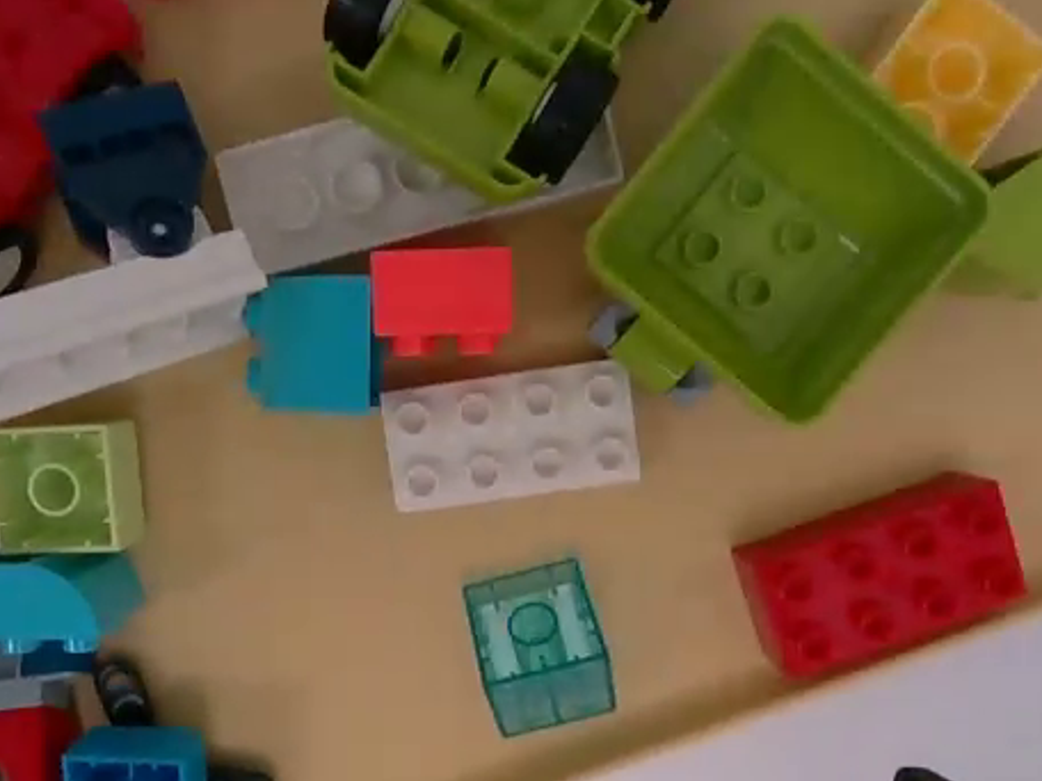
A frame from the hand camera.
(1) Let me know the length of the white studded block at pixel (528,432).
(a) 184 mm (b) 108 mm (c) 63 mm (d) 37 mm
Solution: c
